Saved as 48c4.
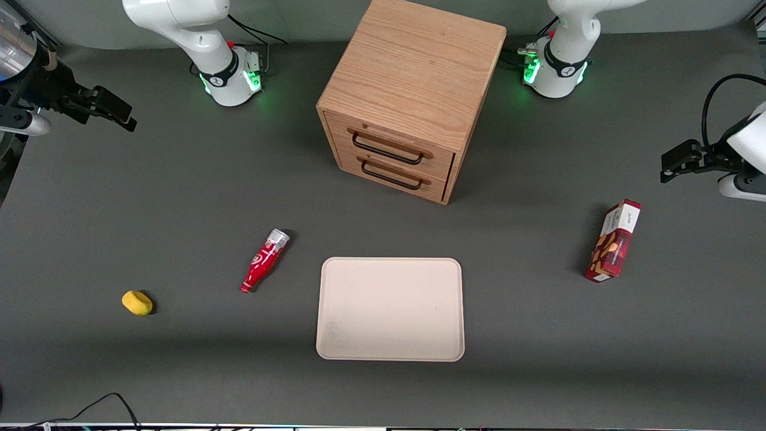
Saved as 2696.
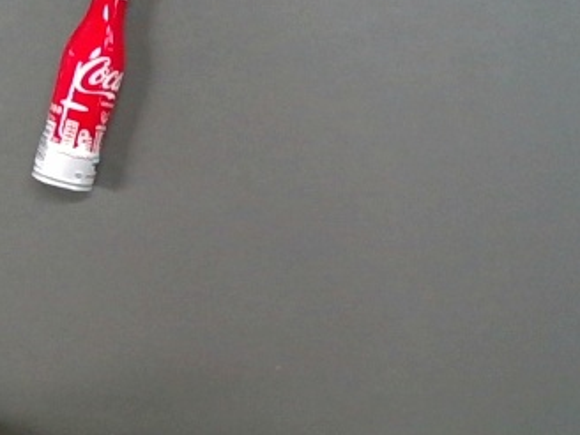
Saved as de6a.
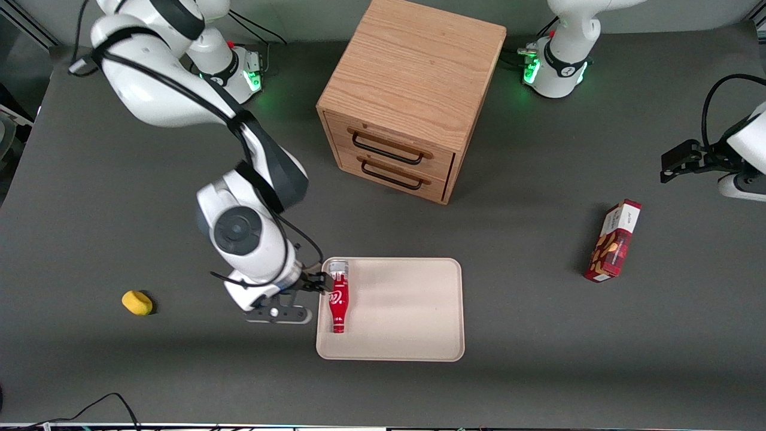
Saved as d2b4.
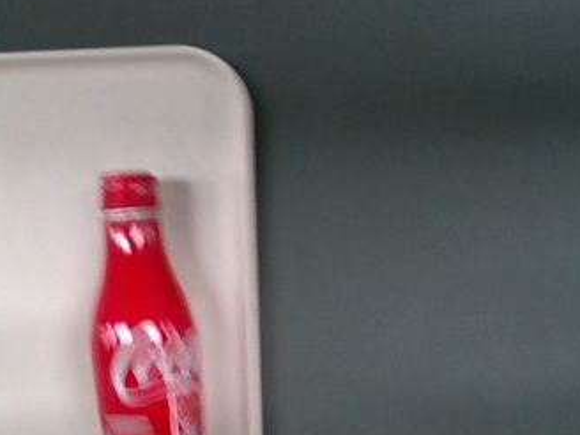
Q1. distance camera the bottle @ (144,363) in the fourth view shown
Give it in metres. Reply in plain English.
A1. Looks like 0.318m.

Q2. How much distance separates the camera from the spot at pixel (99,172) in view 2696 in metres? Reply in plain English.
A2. I'd estimate 0.611m.

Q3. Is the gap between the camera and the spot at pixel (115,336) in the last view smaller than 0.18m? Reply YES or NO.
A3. NO

